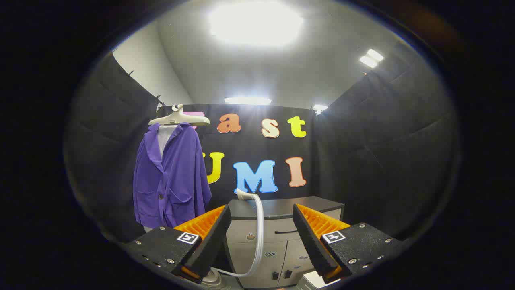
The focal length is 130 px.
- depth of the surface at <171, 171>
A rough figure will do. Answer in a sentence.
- It's 439 mm away.
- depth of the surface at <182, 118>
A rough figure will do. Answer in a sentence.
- It's 583 mm away.
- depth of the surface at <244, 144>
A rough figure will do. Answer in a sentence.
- It's 1175 mm away.
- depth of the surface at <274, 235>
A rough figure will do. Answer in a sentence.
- It's 409 mm away.
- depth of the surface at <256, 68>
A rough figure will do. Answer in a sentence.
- It's 2168 mm away.
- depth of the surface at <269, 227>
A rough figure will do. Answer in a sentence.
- It's 421 mm away.
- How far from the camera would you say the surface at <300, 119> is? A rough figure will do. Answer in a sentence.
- The depth is 1330 mm.
